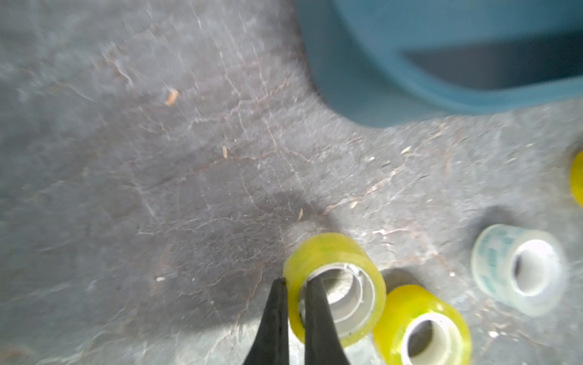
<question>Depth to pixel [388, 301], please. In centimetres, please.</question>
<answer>Approx. 12.3 cm.</answer>
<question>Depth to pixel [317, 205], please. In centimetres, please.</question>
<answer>Approx. 12.1 cm.</answer>
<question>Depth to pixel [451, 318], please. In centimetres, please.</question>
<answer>Approx. 11.2 cm.</answer>
